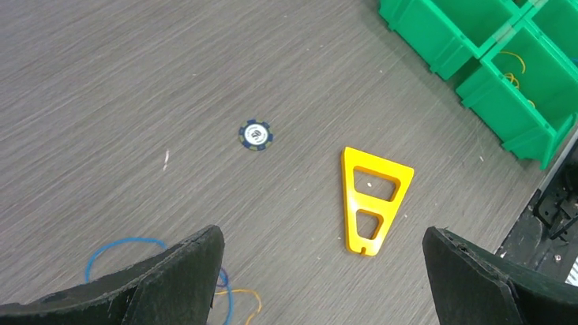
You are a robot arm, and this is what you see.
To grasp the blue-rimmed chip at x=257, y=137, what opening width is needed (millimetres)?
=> ~40 mm
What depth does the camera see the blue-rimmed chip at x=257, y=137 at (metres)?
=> ~0.412 m
